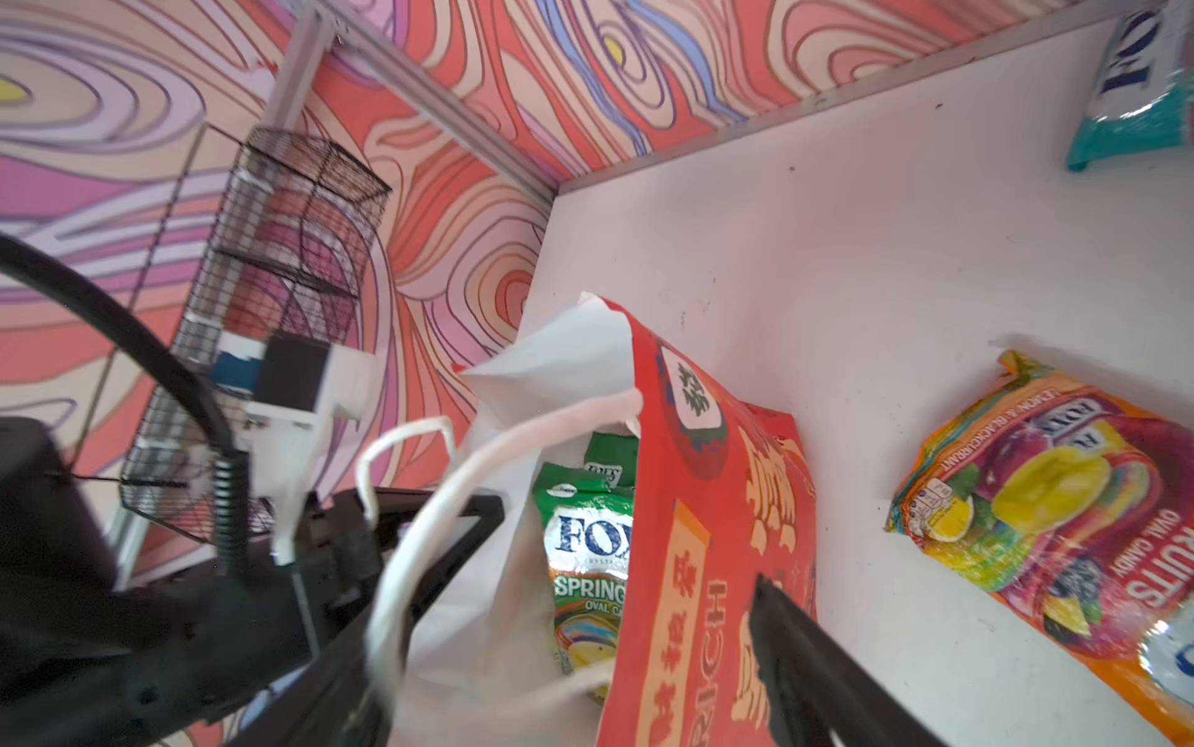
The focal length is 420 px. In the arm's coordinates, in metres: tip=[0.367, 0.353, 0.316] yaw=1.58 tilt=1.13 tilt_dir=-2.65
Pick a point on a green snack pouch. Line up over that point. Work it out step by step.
Green snack pouch: at (586, 512)
Going straight down, the gripper lands at: (645, 608)
Gap right in the picture: about -0.097 m
Gap up in the picture: about 0.044 m
Picture right, in the arm's axes = (cos(yaw), sin(yaw)) = (cos(1.58), sin(1.58)) = (-0.009, 1.000)
Picture up, in the arm's axes = (-sin(yaw), cos(yaw)) = (-1.000, -0.009)
Move = gap right * picture right + gap up * picture up = -0.097 * (-0.009, 1.000) + 0.044 * (-1.000, -0.009) = (-0.043, -0.097) m
New position = tip + move = (0.367, 0.353) + (-0.043, -0.097) = (0.324, 0.256) m
Length of the move = sqrt((-0.043)^2 + (-0.097)^2) = 0.106 m
Lined up already (within 0.02 m)? 0.106 >= 0.02, so no
